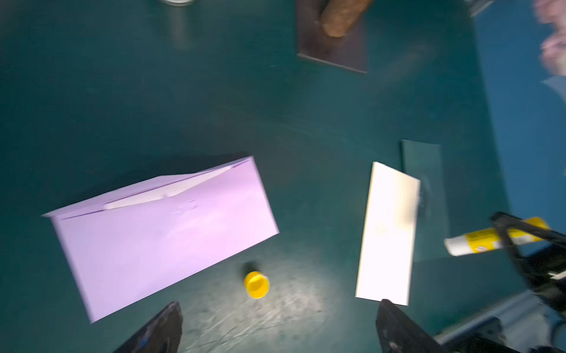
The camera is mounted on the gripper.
### With respect to the lilac envelope, does a rightward slide of the gripper in the camera image move it toward it or away from it?
away from it

### When passing the lilac envelope over to the yellow cap at pixel column 256, row 282, does the object travel rightward in the photo?
yes

